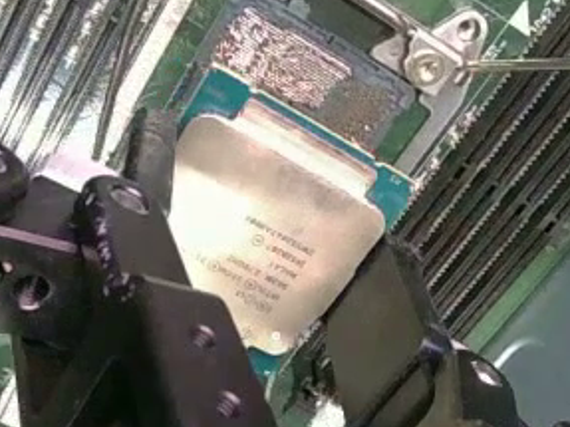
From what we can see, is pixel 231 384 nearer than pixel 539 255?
Yes

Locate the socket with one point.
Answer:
(298, 56)

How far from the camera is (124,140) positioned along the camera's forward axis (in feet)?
0.67

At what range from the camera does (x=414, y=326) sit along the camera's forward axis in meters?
0.13

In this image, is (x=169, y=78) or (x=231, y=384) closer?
(x=231, y=384)

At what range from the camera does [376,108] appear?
0.668ft

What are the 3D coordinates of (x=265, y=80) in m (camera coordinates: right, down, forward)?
(-0.005, -0.033, 0.197)

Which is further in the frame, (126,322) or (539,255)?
(539,255)

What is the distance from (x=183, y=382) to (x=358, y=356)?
6.9 centimetres

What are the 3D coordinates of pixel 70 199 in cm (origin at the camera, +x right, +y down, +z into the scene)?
(-3.2, -0.2, 11.4)

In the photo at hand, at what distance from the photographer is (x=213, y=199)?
14.3 cm

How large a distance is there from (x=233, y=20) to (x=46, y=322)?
0.11m

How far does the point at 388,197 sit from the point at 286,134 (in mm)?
24

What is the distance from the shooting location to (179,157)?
0.458ft

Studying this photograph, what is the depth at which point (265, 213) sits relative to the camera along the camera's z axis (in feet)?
0.48

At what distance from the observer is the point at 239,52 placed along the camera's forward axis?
19.5cm

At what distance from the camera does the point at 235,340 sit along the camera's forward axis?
0.290 feet

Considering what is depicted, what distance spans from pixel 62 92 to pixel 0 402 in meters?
0.10
